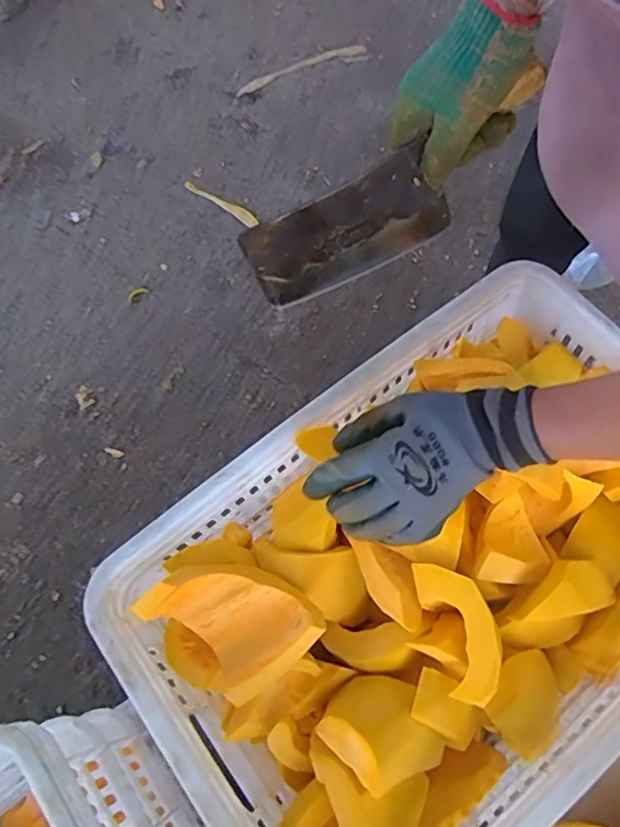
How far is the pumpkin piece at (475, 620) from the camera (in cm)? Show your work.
Edges: (432, 563), (483, 708)
Actual size ≈ 12.7 cm
Apparent size = √((483 - 432)² + (708 - 563)²) = 154 px
Focal length ≈ 580 px
Distance from the camera = focal length · actual size / apparent size = 580 · 12.7 / 154 = 47.8 cm
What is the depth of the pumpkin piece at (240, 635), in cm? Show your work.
Edges: (183, 568), (275, 682)
Actual size ≈ 11.9 cm
Apparent size = √((275 - 183)² + (682 - 568)²) = 146 px
Distance from the camera = focal length · actual size / apparent size = 580 · 11.9 / 146 = 47.3 cm
